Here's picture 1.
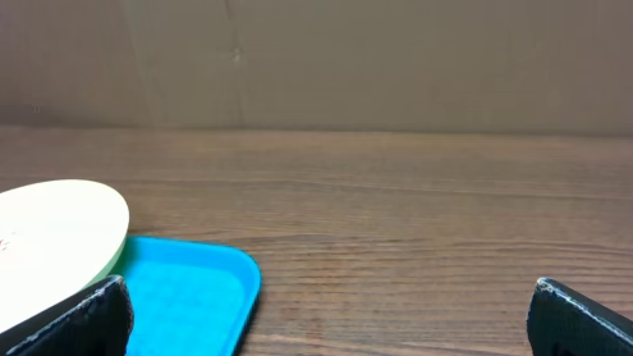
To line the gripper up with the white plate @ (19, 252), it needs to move 27.8 centimetres to the left.
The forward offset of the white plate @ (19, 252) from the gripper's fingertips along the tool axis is 22.3 centimetres.
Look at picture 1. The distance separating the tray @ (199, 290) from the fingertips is 27.9 centimetres.
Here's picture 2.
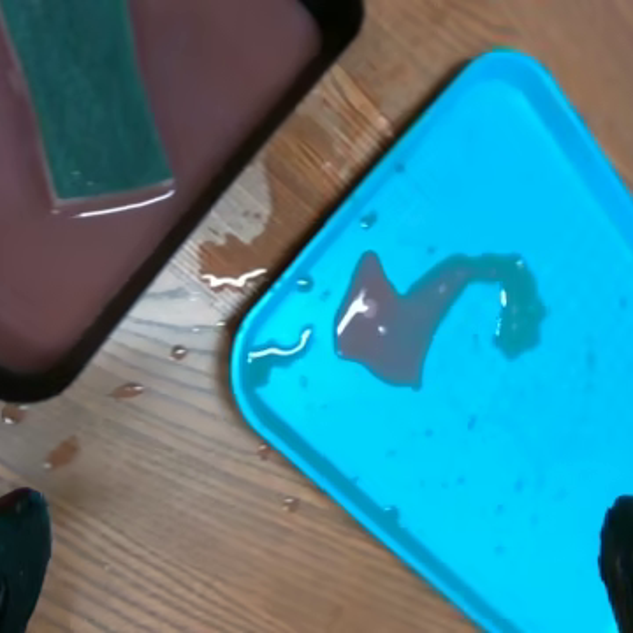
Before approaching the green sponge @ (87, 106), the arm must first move 10.6 centimetres to the left and 4.5 centimetres up.
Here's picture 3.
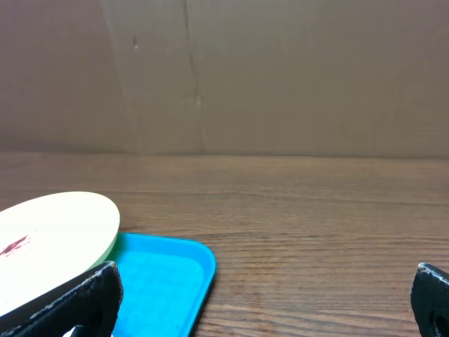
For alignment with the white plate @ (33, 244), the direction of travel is left.
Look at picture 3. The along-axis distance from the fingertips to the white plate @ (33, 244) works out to 22.2 centimetres.
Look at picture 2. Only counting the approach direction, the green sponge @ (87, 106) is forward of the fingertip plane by 19.8 centimetres.
